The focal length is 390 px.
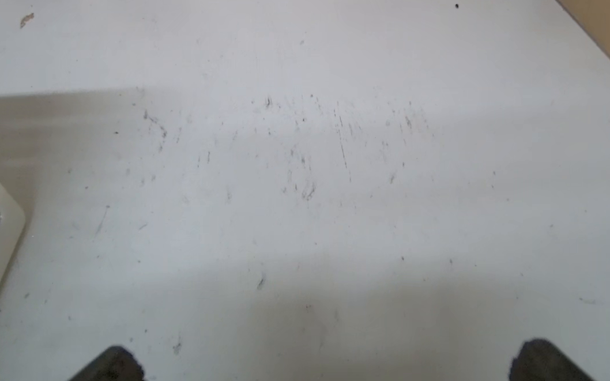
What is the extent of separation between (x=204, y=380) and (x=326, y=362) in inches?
1.89

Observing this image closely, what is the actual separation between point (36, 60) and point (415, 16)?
0.969ft

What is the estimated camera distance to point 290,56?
28.1 cm

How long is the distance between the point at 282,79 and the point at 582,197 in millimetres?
192

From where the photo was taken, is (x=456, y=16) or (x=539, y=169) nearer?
(x=539, y=169)

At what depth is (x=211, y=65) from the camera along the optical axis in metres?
0.272

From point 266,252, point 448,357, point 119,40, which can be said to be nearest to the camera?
point 448,357

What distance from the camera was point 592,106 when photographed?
0.254 m

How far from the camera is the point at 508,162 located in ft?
0.734

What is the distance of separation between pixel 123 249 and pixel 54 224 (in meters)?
0.040

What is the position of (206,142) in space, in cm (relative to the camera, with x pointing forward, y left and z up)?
(22.8, 5.8, 2.7)

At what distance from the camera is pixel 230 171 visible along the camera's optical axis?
0.216 m

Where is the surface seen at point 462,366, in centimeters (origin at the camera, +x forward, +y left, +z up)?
(16.2, -6.4, -6.5)

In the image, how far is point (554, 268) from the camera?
187 millimetres

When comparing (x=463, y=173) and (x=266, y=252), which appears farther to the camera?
(x=463, y=173)

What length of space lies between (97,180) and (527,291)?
22.1cm

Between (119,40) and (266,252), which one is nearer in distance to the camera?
(266,252)

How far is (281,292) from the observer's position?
0.178 metres

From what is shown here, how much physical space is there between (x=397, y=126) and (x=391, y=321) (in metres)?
0.114

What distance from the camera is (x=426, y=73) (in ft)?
0.886

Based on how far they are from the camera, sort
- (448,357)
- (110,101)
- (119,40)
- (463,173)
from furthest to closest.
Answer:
(119,40) → (110,101) → (463,173) → (448,357)

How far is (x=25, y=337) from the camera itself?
0.166 meters

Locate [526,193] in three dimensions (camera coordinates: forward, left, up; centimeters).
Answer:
(21.1, -12.2, -0.1)
